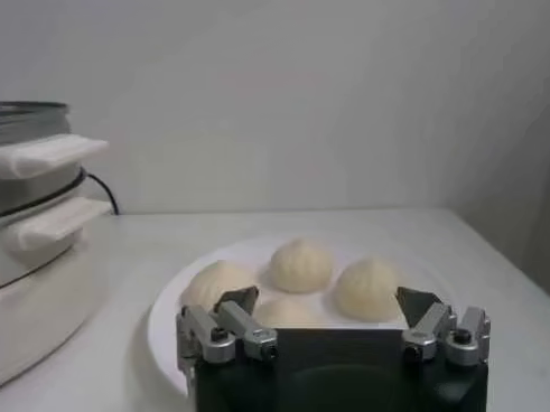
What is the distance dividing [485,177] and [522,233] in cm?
15.5

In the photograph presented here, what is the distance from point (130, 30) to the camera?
0.611 meters

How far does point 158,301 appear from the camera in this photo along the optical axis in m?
0.381

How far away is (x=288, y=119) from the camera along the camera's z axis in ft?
2.115

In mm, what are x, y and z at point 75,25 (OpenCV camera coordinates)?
(-310, -283, 615)

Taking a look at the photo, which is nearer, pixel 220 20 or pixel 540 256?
pixel 220 20

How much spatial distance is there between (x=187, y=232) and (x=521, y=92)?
0.622 metres

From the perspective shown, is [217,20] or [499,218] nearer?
[217,20]

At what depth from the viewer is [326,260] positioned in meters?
0.444

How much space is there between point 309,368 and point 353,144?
0.560 metres

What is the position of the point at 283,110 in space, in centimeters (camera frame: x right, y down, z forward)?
(1.7, -16.4, 64.0)

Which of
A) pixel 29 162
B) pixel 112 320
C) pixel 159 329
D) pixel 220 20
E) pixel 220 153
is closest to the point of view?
pixel 29 162

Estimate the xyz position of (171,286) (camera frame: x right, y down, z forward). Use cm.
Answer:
(-10.8, 8.5, 40.6)

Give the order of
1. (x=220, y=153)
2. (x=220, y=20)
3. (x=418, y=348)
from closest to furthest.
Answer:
(x=418, y=348) < (x=220, y=20) < (x=220, y=153)

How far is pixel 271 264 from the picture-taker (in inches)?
17.86

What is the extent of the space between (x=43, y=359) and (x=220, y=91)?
0.449 m

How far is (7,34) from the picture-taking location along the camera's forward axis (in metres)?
0.625

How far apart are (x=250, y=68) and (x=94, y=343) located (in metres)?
0.455

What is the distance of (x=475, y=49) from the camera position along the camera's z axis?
1.935 ft

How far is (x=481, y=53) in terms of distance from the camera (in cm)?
59.1

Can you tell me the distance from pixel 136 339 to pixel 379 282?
9.75 inches

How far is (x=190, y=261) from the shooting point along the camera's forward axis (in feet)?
1.729

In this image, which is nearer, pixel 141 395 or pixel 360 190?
pixel 141 395
